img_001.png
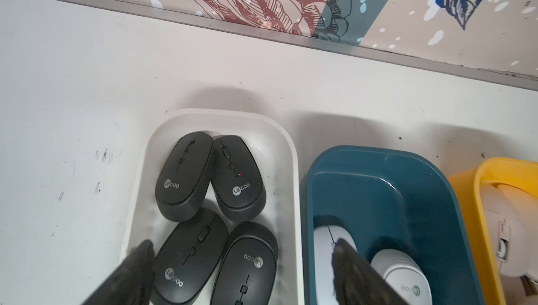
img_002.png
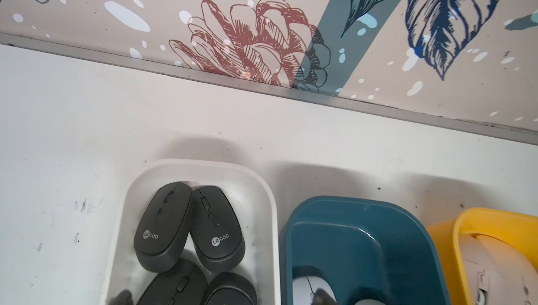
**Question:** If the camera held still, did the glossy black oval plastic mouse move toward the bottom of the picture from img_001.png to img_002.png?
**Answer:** Yes

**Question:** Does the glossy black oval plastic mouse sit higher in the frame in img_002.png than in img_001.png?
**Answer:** No

